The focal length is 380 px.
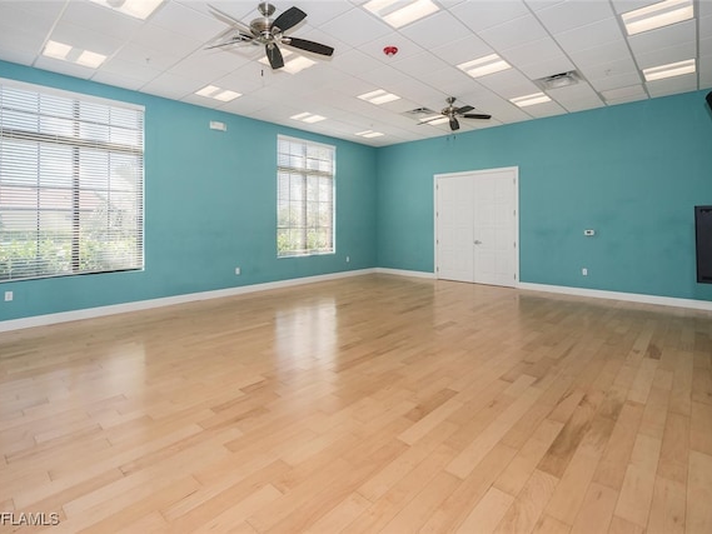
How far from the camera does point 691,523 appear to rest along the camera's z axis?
1583 millimetres

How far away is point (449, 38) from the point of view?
13.7 feet

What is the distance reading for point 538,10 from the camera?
3.62 metres

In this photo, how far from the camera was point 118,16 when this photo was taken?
389 centimetres

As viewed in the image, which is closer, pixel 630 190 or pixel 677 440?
pixel 677 440

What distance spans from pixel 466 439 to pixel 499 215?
6588 millimetres

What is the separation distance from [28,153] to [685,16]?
25.5 feet

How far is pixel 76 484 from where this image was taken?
198 cm

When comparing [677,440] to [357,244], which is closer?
[677,440]

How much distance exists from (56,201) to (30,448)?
4.22 metres

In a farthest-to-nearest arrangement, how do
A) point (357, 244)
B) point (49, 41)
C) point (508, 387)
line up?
point (357, 244) → point (49, 41) → point (508, 387)

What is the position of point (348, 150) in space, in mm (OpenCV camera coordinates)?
(-173, -2922, 9573)

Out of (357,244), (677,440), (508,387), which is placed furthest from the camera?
(357,244)

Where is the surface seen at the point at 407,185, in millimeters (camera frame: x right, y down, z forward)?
(1332, -2089, 9722)

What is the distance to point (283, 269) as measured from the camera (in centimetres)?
822

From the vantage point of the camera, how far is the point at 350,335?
4562 mm

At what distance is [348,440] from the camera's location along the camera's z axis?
2.32 metres

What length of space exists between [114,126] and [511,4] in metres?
5.59

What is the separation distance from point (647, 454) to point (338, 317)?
395 centimetres

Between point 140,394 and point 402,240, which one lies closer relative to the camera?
point 140,394

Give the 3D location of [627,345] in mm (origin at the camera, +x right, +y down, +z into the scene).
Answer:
(2970, 861, 4024)

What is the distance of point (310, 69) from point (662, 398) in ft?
17.0

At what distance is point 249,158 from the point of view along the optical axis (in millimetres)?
7533
